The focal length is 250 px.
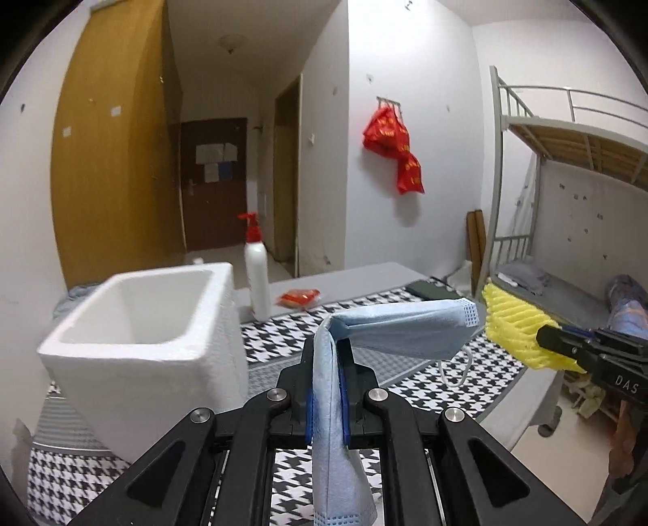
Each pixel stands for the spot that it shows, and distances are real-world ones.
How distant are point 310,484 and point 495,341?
21.0 centimetres

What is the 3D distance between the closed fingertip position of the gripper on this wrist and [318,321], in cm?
34.1

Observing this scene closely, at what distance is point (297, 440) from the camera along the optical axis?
0.205 feet

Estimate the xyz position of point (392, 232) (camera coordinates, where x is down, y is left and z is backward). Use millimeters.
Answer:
(-346, -473, -1705)

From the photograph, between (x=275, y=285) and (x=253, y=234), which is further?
(x=275, y=285)

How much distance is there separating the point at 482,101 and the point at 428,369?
2787mm

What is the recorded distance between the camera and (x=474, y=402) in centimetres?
26.7

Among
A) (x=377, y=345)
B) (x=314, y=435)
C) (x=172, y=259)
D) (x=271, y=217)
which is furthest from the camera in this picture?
(x=271, y=217)

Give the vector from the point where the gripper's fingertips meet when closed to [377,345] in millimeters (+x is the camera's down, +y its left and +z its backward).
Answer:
(-5, -24, 19)

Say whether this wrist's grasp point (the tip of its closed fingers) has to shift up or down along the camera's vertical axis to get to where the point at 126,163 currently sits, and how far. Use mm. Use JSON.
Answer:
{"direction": "up", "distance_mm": 669}

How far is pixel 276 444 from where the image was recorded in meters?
0.062

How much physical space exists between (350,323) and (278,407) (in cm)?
4.5

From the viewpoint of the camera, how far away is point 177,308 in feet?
0.856

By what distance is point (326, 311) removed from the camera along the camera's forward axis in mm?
500

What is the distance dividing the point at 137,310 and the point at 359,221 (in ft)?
4.728

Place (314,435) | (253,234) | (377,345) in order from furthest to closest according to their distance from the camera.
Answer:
(253,234) > (377,345) > (314,435)

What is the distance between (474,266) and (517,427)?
89.19 inches

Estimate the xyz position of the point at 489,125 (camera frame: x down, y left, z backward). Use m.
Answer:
(-1.577, -1.650, -1.741)

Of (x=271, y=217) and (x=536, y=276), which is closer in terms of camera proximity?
(x=536, y=276)

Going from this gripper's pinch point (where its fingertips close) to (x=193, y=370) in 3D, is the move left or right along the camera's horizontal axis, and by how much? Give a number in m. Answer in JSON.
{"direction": "left", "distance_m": 0.078}

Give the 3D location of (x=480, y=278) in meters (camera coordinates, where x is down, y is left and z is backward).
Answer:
(-0.022, -0.985, -1.368)

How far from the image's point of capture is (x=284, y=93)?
2076mm

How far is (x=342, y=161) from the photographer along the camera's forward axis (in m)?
1.417

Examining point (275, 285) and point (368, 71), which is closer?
point (275, 285)

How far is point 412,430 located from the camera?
0.057 m

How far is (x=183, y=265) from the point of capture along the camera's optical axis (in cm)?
292.4
